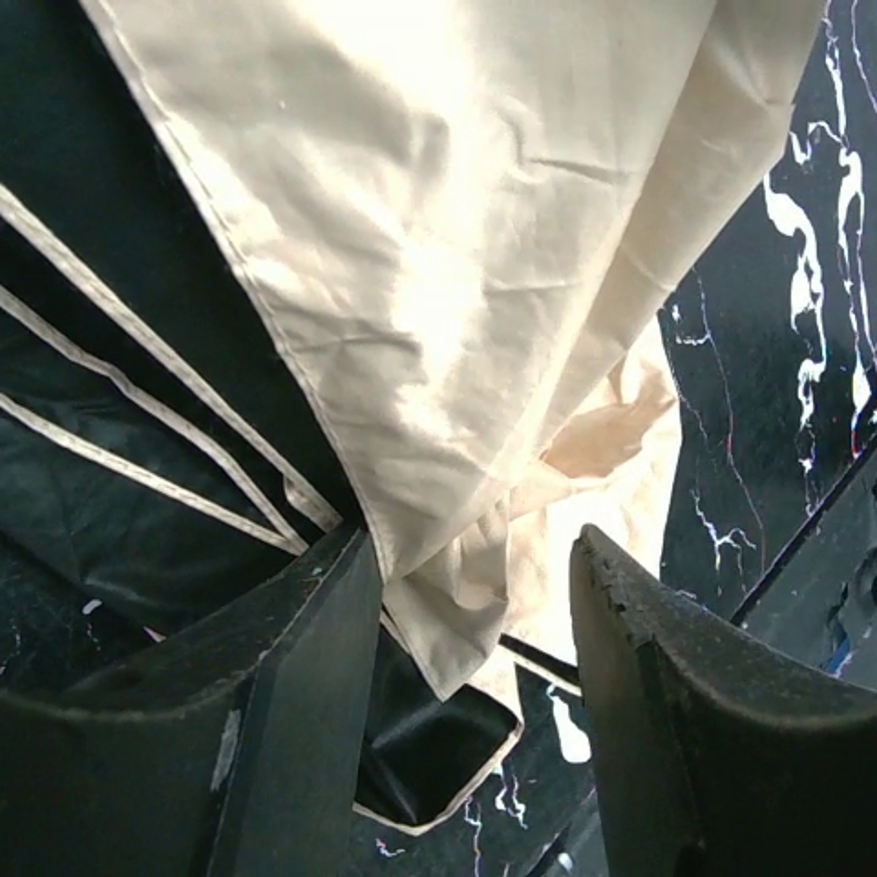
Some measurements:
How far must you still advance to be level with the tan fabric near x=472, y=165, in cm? ~3.2cm.
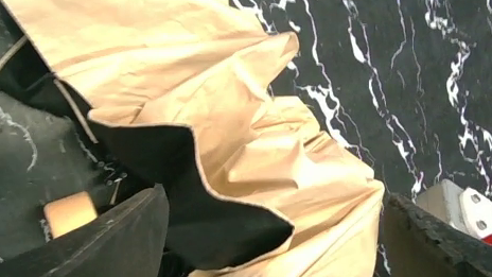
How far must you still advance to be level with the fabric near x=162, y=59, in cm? ~12.3cm.
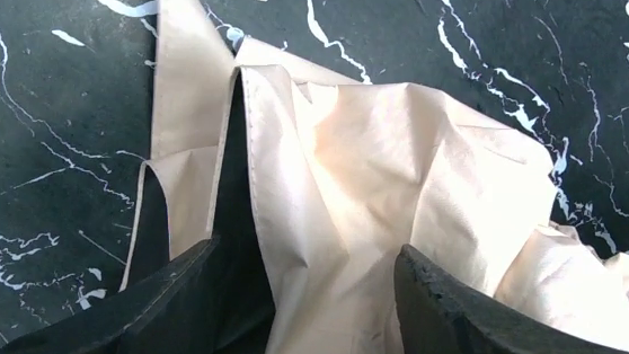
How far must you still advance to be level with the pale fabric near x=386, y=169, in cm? ~1.8cm.
